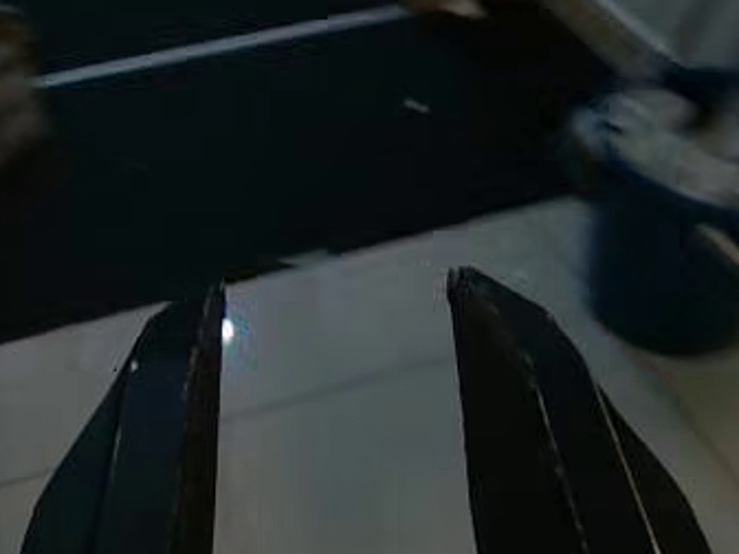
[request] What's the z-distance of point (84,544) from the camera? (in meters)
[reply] 0.071
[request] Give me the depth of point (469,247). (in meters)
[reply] 1.291
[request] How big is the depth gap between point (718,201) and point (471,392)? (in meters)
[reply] 0.985
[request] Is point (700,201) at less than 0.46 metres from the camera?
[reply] no
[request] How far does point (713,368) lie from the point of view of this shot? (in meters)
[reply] 1.181
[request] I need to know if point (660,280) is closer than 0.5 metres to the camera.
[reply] no
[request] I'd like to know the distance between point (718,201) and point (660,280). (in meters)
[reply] 0.110
